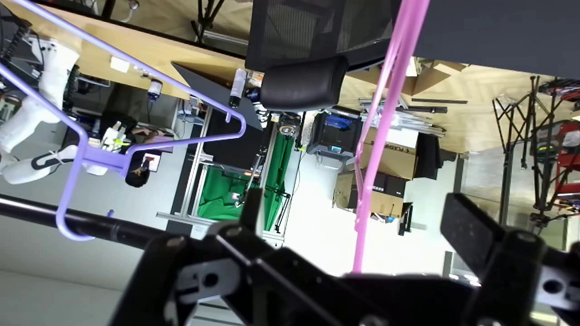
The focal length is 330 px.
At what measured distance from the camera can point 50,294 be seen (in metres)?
3.507

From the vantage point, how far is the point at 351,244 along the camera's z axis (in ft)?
14.327

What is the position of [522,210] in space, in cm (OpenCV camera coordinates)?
(261.6, 51.9, 377.2)

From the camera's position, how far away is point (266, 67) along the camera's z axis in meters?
1.045

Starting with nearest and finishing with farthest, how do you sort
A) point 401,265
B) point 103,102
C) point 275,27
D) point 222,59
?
1. point 275,27
2. point 222,59
3. point 103,102
4. point 401,265

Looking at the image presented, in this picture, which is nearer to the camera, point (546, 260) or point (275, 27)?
point (546, 260)

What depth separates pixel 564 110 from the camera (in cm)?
272.2

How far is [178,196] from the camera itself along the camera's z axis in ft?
13.691

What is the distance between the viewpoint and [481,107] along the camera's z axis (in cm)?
325.4

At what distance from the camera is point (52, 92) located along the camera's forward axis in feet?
5.695

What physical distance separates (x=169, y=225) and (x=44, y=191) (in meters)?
1.529

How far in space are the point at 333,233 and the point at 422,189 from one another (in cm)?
142.0

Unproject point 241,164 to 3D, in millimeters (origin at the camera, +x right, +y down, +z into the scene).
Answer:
(-410, -8, 2705)

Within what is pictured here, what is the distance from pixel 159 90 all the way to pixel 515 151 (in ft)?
11.817

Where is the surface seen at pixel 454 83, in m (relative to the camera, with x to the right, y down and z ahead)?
(1.421, -0.712, 2.901)

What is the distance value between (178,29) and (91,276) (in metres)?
3.107

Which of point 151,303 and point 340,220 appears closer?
point 151,303

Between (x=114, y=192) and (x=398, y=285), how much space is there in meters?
4.596

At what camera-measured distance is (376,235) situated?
449.3 centimetres

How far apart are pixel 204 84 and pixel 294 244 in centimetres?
295.3

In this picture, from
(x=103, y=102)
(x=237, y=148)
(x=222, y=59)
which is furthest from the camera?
(x=103, y=102)

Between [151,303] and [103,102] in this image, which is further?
[103,102]

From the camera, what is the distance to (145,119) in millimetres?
3790
